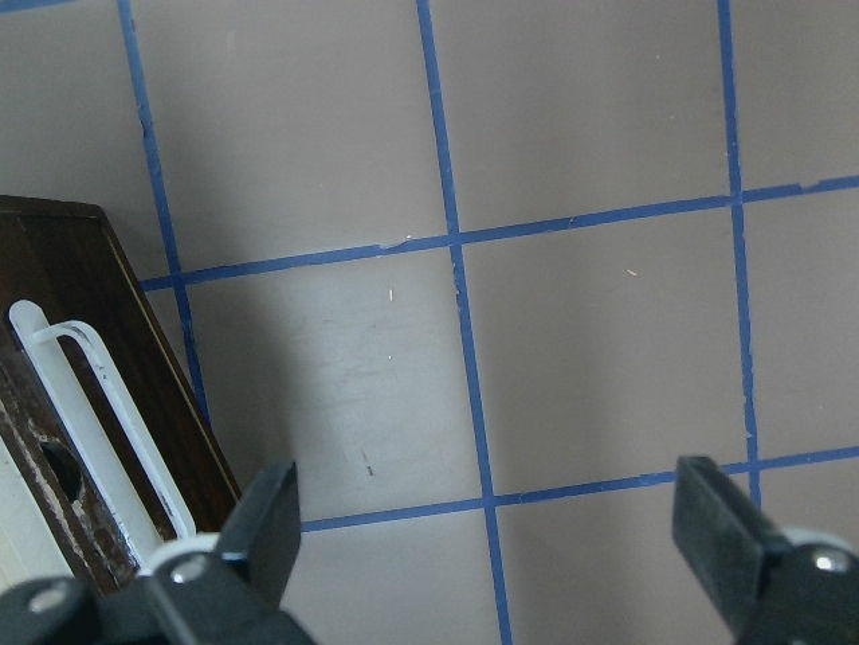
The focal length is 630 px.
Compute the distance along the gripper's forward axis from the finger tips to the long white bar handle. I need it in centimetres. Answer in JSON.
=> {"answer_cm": 20.4}
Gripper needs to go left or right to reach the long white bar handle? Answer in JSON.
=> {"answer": "left"}
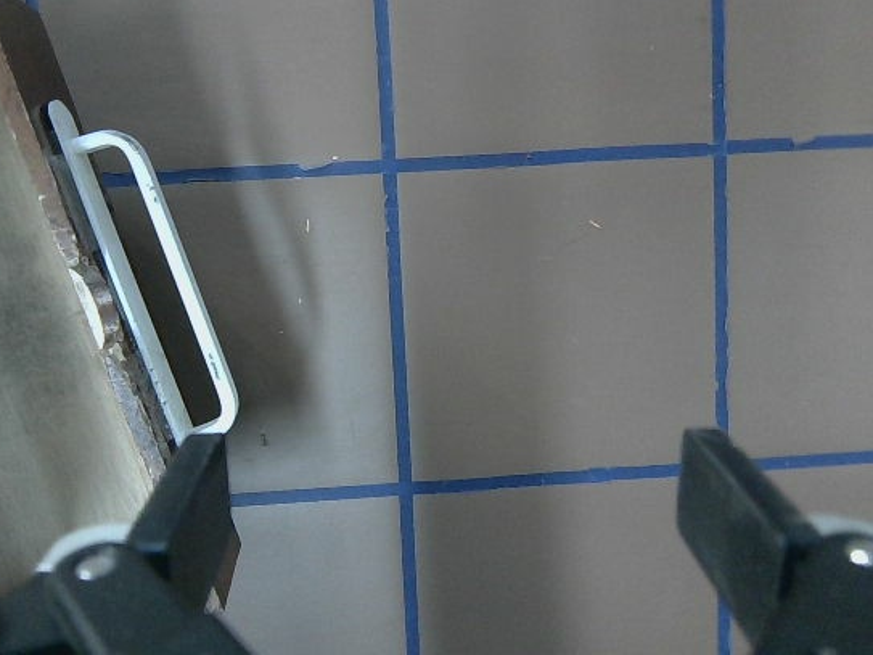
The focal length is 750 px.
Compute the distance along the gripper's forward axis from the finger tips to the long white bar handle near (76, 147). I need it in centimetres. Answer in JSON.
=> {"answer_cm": 21.4}
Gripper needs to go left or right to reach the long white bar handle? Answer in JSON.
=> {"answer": "left"}
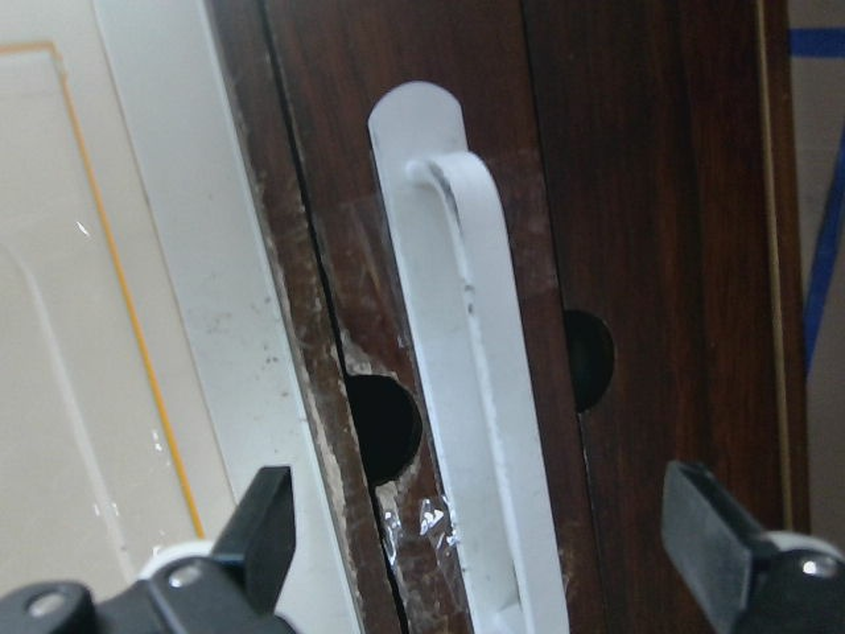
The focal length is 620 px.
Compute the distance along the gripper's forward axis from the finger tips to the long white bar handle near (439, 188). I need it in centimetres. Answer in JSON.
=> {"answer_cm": 1.6}
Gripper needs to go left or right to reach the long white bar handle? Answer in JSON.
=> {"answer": "left"}
